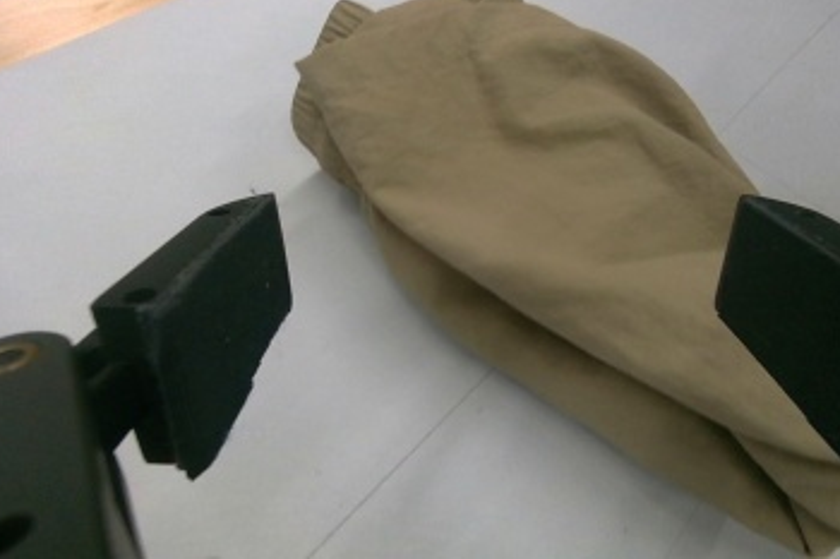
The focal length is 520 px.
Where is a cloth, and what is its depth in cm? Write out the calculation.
Location: (531, 159)
Opposite edges: (523, 384), (703, 121)
Size in the image = sqrt((703 - 523)**2 + (384 - 121)**2) = 319 px
Actual size ~ 13.1 cm
Depth = focal length * actual size / size in the image = 520 * 13.1 / 319 = 21.4 cm
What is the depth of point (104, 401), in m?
0.062
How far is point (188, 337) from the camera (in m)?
0.069
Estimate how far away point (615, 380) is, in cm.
19.6
